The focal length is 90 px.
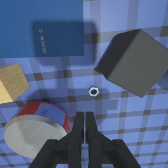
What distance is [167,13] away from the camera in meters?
0.098

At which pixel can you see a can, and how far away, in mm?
(35, 127), 114 mm

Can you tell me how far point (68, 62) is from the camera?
0.385ft

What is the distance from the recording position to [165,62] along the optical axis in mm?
73

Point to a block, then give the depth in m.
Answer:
(136, 61), 0.072 m

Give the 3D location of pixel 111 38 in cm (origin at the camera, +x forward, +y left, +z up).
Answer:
(10.7, -3.2, 5.2)

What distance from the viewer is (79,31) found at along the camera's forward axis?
0.338 feet

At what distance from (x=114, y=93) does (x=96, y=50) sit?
6.6cm

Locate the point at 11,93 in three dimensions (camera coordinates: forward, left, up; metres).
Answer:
(0.097, 0.075, -0.010)

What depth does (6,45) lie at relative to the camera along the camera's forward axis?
0.108 meters

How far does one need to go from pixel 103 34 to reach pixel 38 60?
83 millimetres

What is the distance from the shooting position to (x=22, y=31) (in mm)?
102

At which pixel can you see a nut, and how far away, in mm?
[94, 93], 133 mm

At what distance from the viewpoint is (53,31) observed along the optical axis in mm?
103

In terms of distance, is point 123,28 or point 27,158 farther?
point 27,158

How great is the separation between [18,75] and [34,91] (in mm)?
32

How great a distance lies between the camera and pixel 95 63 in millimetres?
118

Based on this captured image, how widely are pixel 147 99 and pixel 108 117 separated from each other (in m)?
0.067

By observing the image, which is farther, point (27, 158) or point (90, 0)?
point (27, 158)
